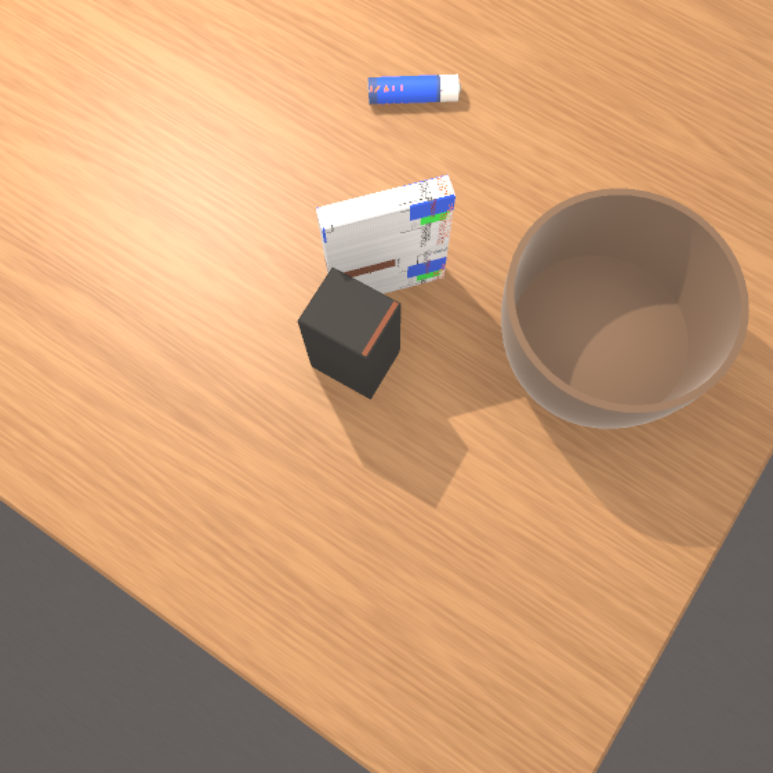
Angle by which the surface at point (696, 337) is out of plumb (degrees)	12
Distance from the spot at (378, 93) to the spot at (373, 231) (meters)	0.131
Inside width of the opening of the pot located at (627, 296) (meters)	0.101
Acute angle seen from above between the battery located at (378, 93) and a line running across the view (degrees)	2
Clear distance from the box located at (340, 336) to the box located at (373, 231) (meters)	0.008
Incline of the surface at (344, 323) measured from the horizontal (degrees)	0
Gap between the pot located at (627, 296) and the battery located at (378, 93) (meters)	0.105
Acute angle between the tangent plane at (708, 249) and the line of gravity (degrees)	1
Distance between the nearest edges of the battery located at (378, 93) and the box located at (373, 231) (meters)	0.094
